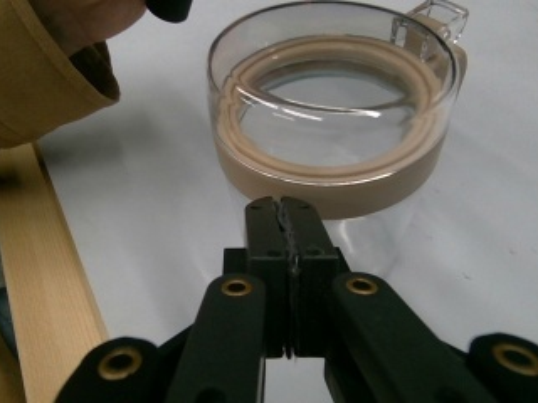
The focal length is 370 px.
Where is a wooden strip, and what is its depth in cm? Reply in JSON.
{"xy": [59, 329], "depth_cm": 18.9}
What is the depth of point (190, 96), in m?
0.285
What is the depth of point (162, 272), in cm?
19.7
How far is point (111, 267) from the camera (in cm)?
20.2
